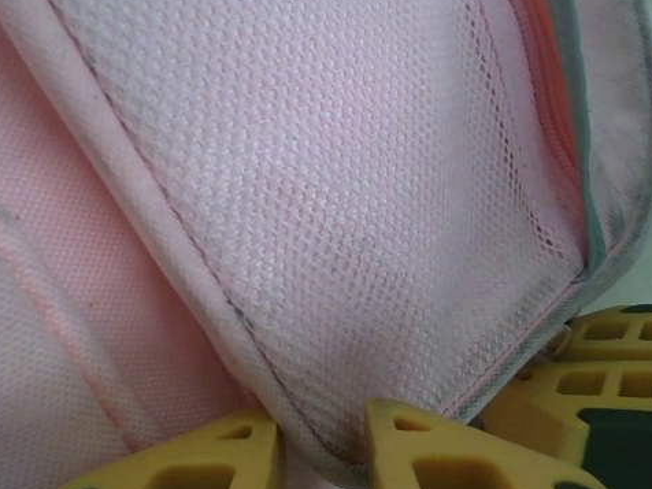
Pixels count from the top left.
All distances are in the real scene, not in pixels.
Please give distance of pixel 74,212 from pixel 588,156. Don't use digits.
One hundred fifteen millimetres.
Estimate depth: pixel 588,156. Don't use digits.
One hundred thirty-one millimetres.
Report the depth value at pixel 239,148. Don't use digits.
Eighty-two millimetres.
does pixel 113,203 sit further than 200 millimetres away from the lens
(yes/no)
No.
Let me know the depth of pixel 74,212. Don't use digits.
Eighty-two millimetres.
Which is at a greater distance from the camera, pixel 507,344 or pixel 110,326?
Pixel 507,344.
